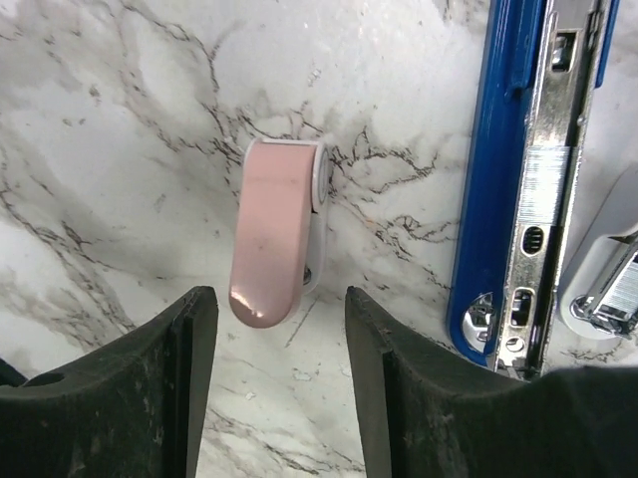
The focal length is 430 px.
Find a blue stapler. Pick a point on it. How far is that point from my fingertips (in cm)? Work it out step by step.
Where the fingertips would meet: pixel (279, 296), depth ≈ 14.9 cm
Blue stapler: pixel (548, 37), depth ≈ 11.8 cm
Ahead = object depth − fingertip depth = 11.8 − 14.9 = -3.1 cm
Right of the fingertips ≈ 7.5 cm
Down from the fingertips ≈ -7.5 cm
Total distance = √(ahead² + right² + down²) = √((-3.1)² + 7.5² + (-7.5)²) = 11.1 cm
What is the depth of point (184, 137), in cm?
18.1
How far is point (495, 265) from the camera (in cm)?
15.7
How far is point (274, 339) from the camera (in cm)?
20.1
